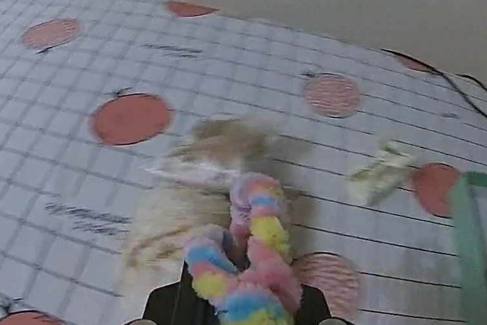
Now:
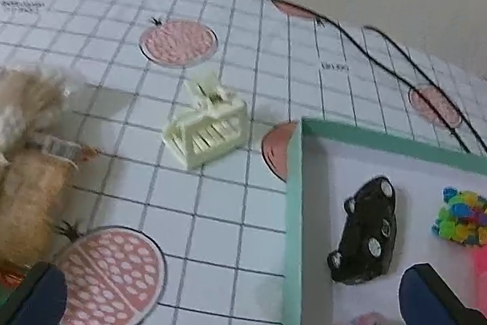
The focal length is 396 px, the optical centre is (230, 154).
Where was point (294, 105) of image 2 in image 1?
[429, 150]
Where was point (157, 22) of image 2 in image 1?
[309, 74]
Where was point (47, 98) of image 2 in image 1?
[254, 148]
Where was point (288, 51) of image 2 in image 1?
[415, 102]
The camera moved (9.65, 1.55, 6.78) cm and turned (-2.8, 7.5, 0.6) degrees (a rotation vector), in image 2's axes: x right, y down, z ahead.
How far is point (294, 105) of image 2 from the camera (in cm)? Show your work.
Match in image 1: (429, 150)
Lens distortion: too large to triangulate
Estimated depth ≈ 31.3 cm
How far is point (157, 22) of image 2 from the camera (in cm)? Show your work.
Match in image 1: (309, 74)
Lens distortion: too large to triangulate
Estimated depth ≈ 34.6 cm
